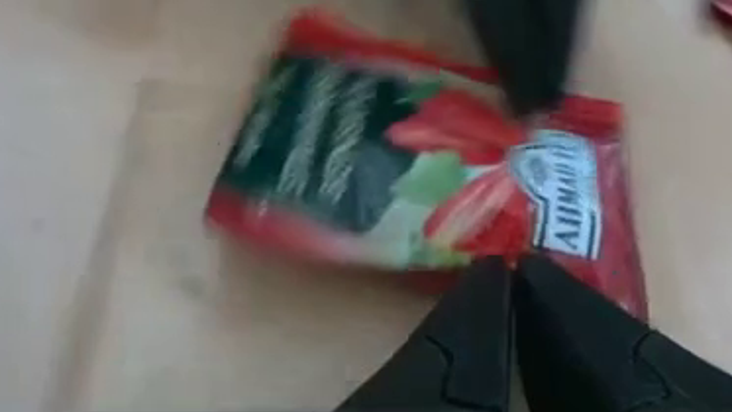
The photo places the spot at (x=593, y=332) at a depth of 7.3 cm.
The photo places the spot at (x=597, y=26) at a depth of 15.9 cm.
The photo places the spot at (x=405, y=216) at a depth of 10.7 cm.
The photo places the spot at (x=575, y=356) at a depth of 6.8 cm.
